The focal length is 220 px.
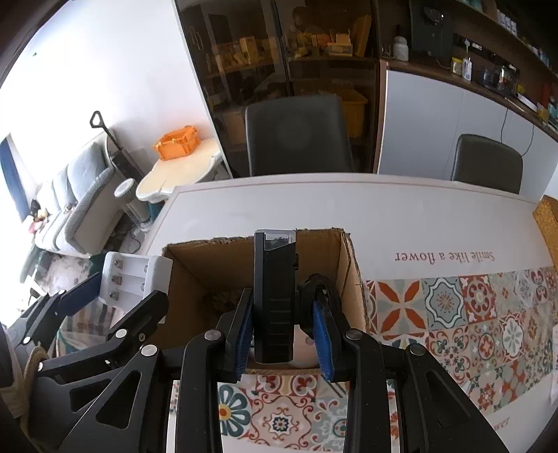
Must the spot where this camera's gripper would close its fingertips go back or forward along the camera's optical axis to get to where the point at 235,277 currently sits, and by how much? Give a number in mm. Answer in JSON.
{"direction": "forward", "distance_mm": 187}

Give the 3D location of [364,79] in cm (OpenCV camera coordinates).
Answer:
(41.8, -81.5, 80.8)

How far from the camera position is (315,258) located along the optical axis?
0.276m

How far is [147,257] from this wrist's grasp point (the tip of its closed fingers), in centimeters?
10.3

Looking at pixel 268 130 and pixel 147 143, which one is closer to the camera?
pixel 268 130

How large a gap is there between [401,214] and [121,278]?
497mm

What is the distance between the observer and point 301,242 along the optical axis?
250 millimetres

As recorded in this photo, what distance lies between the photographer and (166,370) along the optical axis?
60 mm

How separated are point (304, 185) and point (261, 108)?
0.420 m

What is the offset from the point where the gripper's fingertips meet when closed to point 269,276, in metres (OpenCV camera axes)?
(-0.008, -0.018, -0.023)

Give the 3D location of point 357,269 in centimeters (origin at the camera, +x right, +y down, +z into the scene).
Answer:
(7.4, 2.9, 20.3)

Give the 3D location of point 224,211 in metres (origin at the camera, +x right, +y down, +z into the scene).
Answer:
(-0.141, -0.070, 0.511)

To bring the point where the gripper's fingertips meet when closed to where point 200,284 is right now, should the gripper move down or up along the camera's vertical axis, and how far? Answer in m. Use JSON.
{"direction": "down", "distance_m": 0.037}

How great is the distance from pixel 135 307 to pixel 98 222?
76.09 inches

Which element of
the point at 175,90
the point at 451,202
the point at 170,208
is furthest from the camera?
the point at 175,90

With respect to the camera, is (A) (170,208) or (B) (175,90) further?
(B) (175,90)

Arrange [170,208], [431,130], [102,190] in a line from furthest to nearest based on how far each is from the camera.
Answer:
[102,190]
[431,130]
[170,208]

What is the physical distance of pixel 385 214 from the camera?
429mm

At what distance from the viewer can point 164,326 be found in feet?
0.737

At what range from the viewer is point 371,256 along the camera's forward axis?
14.79 inches

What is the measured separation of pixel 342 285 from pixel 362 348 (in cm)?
22.1

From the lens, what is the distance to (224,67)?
2.513ft

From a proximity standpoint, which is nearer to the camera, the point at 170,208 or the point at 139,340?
the point at 139,340

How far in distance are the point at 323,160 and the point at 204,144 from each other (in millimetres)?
980

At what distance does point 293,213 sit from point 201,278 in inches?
9.66

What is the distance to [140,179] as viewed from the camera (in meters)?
1.524

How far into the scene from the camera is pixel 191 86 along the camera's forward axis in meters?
1.073
